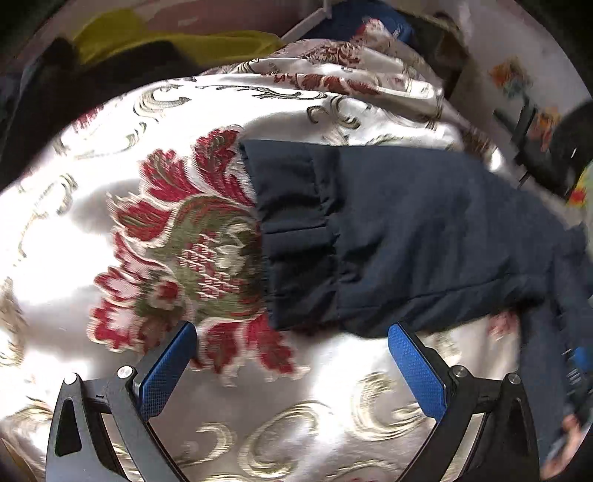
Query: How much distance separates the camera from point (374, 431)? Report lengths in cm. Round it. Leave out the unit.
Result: 11
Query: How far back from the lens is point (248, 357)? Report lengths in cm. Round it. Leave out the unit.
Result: 12
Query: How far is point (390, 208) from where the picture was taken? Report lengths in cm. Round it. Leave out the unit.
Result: 13
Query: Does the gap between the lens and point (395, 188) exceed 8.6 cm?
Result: yes
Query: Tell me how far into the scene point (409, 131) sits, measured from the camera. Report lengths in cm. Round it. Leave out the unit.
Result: 19
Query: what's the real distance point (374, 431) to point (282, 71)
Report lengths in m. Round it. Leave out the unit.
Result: 0.35
